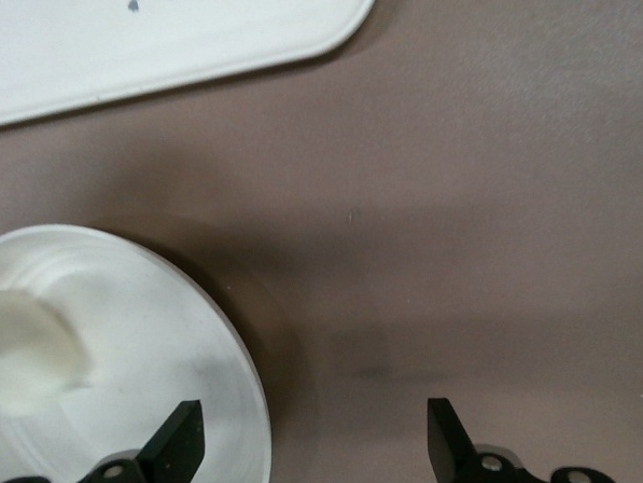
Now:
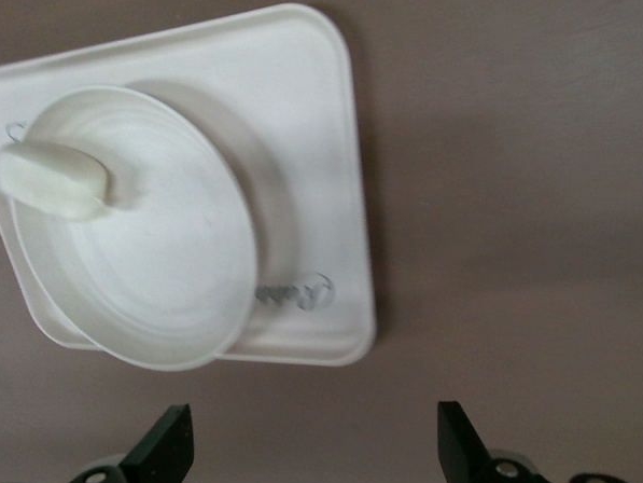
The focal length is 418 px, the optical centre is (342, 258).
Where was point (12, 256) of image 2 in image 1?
out of view
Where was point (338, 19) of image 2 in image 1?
out of view
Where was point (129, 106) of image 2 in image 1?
out of view
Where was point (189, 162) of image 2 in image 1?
out of view
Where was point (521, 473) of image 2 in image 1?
on the gripper
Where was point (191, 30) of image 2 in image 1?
out of view
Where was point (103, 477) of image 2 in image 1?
on the gripper
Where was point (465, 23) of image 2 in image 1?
out of view
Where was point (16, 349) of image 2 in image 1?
out of view
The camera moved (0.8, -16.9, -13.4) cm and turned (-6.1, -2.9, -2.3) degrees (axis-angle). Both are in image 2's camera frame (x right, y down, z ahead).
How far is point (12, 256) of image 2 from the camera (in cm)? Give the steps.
In image 1: out of view, so can't triangulate
Estimated depth ≈ 35.0 cm
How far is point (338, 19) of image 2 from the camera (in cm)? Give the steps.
In image 1: out of view, so can't triangulate
Estimated depth ≈ 22.7 cm
